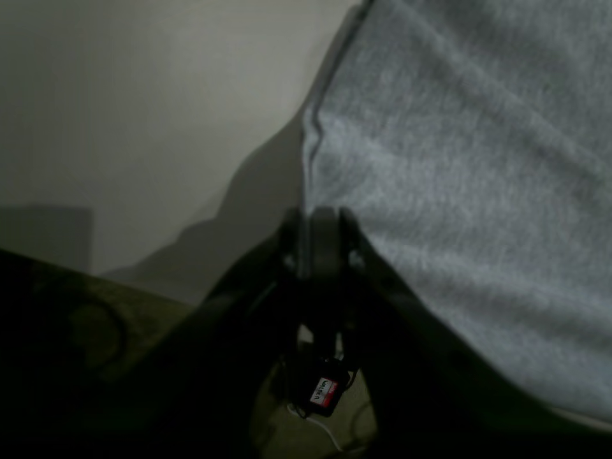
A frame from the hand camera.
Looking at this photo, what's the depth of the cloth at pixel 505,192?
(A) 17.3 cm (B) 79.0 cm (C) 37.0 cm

(A) 17.3 cm

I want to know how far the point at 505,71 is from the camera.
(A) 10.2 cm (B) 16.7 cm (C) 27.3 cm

(B) 16.7 cm

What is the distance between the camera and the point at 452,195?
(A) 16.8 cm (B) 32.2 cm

(A) 16.8 cm

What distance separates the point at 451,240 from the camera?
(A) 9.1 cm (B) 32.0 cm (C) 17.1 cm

(C) 17.1 cm

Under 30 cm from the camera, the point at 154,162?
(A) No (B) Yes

(B) Yes

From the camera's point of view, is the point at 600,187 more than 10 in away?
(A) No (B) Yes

(A) No

